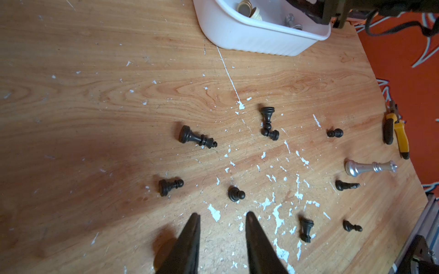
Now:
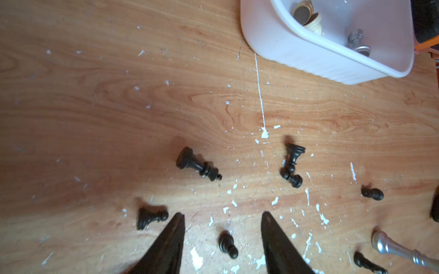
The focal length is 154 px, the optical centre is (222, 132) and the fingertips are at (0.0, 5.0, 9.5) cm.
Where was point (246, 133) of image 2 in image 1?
[227, 108]
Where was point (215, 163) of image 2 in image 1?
[208, 135]
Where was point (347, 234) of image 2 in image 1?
[325, 168]
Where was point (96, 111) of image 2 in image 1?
[104, 115]
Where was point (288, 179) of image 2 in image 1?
[268, 135]
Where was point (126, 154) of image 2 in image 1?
[137, 143]
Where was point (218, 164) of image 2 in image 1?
[212, 136]
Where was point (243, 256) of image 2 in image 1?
[250, 202]
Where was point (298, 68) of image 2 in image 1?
[252, 51]
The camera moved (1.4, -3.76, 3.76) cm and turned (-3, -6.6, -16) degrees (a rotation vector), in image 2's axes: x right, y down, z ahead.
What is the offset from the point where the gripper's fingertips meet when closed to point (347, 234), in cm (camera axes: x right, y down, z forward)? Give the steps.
In image 1: (325, 168)
Lens distortion: small, but non-square pixels can throw off triangulation
Depth ≈ 22.6 cm
Right of the camera ≈ 18.4 cm
Down from the camera ≈ 14.1 cm
From the fingertips = (right, down, depth) − fingertips = (18.4, 14.1, 22.6) − (0.0, 5.0, 9.5) = (18.4, 9.1, 13.1) cm
Between the fingers? no
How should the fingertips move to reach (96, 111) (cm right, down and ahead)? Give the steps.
In image 1: (104, 115)
Lens distortion: small
Corrected for the turn = (104, 115) rotated by (3, 6.6, 16) degrees = (138, 81)
Parallax in x = 138 − 96 = 42 px
Pixels from centre = 138 − 222 = -84 px
Depth = (focal length × move right − pixels from centre × move ahead) / parallax = (154 × 1.4 − (-84) × 3.76) / 42 = (215.6 − (-315.84)) / 42 = 531.44 / 42 = 12.7 cm
Right of the camera = (x − centre x) × depth / focal length = (96 − 222) × 12.7 / 154 = -10.4 cm
Down from the camera = (y − centre y) × depth / focal length = (111 − 132) × 12.7 / 154 = -1.7 cm
From the fingertips = (right, down, depth) − fingertips = (-10.4, -1.7, 12.7) − (0.0, 5.0, 9.5) = (-10.4, -6.7, 3.2) cm
Between the fingers? no
